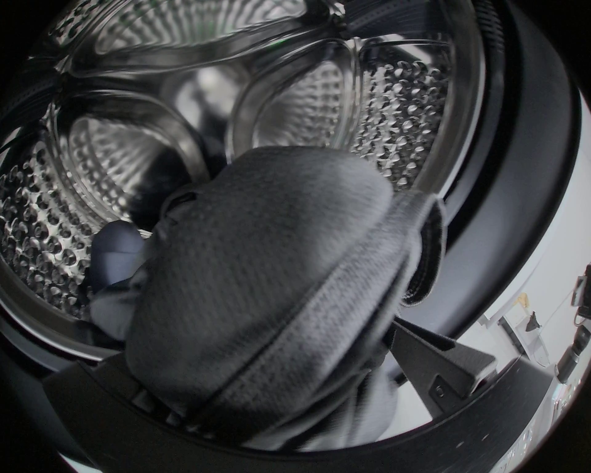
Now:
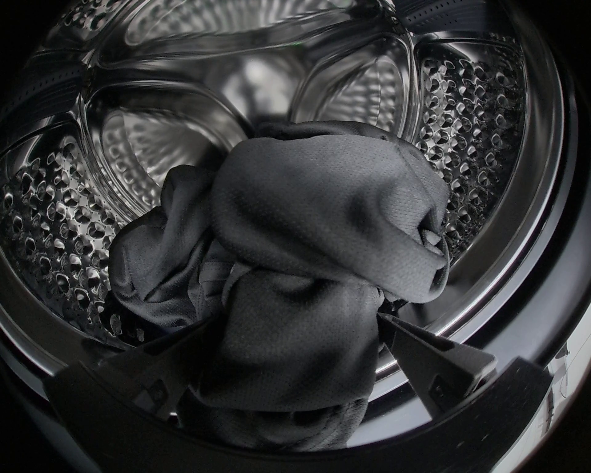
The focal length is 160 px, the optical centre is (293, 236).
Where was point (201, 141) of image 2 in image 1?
[156, 145]
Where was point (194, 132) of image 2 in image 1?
[150, 137]
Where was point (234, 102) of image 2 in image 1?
[184, 111]
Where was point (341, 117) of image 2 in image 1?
[280, 118]
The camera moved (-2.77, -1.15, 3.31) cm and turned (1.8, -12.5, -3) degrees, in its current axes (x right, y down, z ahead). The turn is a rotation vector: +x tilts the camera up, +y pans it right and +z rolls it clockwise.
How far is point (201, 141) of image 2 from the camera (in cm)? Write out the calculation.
Match in image 1: (156, 145)
Lens distortion: too large to triangulate
Depth by eye ≈ 15.3 cm
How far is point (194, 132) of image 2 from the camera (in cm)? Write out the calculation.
Match in image 1: (150, 137)
Lens distortion: too large to triangulate
Depth by eye ≈ 14.4 cm
